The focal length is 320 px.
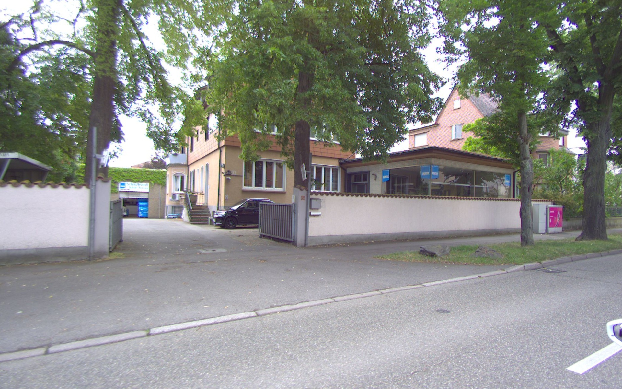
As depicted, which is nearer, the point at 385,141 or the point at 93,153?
the point at 93,153

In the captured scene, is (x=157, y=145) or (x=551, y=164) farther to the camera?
(x=551, y=164)

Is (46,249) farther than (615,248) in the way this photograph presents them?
No

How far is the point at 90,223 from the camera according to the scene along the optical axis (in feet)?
24.7

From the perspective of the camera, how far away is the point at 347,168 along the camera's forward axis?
22.7 meters

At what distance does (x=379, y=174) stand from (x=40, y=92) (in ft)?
53.5

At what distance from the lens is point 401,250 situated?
375 inches

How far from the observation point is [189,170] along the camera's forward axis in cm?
2774

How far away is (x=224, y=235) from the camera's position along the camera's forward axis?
12188mm

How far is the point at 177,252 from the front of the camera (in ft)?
27.5

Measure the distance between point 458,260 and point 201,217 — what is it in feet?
52.8

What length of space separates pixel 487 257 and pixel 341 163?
1494 cm

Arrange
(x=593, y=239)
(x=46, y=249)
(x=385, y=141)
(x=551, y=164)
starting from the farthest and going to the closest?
(x=551, y=164), (x=593, y=239), (x=385, y=141), (x=46, y=249)

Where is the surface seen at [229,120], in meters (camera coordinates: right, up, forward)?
(-3.08, 2.71, 11.73)

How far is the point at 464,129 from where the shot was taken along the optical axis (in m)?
26.0

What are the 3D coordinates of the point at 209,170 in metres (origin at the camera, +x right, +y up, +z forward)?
(-6.93, 1.72, 21.34)

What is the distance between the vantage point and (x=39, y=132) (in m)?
10.4

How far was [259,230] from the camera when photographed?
1245 cm

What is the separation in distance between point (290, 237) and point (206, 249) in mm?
2832

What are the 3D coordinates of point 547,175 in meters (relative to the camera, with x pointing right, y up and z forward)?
(15.79, 1.37, 21.53)

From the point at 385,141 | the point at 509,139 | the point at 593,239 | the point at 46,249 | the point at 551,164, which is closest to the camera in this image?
the point at 46,249

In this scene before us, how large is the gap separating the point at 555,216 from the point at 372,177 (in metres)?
10.8

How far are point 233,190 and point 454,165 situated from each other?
13.2 metres
